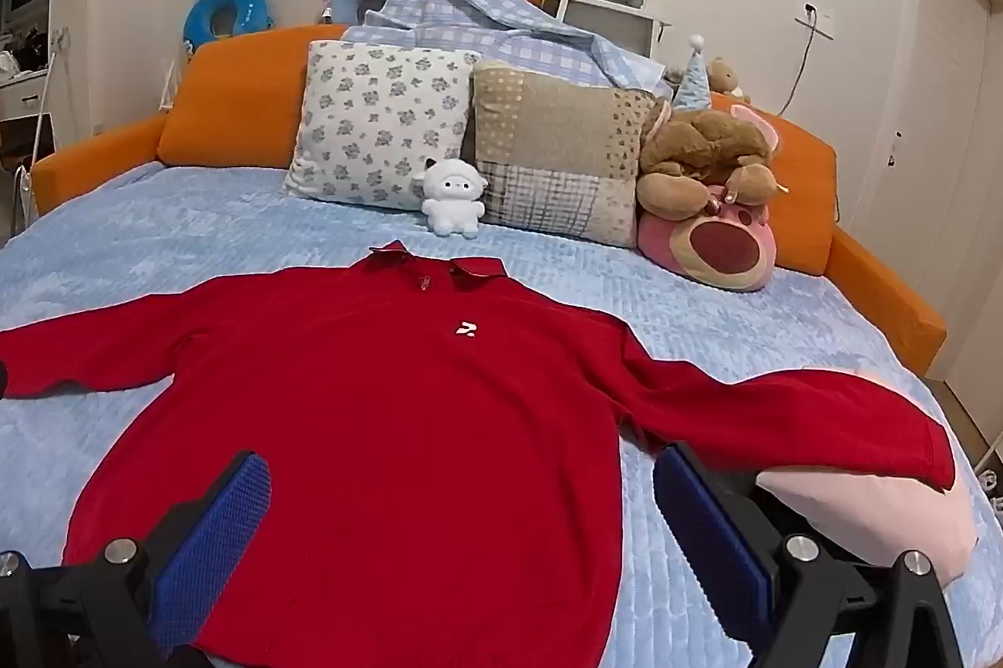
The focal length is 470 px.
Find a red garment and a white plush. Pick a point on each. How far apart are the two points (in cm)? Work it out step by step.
Red garment: pixel (432, 413), depth ≈ 47.4 cm
White plush: pixel (453, 187), depth ≈ 92.6 cm
Offset in the image plane ≈ 35.5 cm
Depth offset = 92.6 - 47.4 = 45.2 cm
Distance = sqrt(offset in the image plane^2 + depth offset^2) = sqrt(35.5^2 + 45.2^2) = 57.5 cm
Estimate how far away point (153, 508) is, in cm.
32.3
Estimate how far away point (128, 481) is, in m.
0.34
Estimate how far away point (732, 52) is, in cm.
112.1
